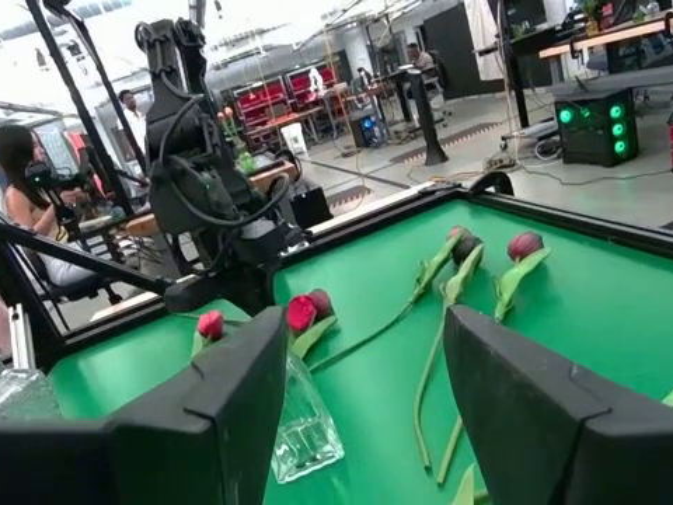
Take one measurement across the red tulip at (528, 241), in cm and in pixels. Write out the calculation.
True size ≈ 3.8 cm
Endpoints: (509, 253), (540, 235)
Apparent size = sqrt((540 - 509)^2 + (253 - 235)^2) = 36 px
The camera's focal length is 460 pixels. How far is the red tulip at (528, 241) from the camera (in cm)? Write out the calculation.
Distance from the camera = focal length * true size / apparent size = 460 * 3.8 / 36 = 48.6 cm
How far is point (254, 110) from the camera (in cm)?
500.2
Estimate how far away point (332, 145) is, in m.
5.697
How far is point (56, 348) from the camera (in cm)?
72.9
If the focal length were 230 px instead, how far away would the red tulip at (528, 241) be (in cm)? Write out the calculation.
Distance from the camera = focal length * true size / apparent size = 230 * 3.8 / 36 = 24.3 cm
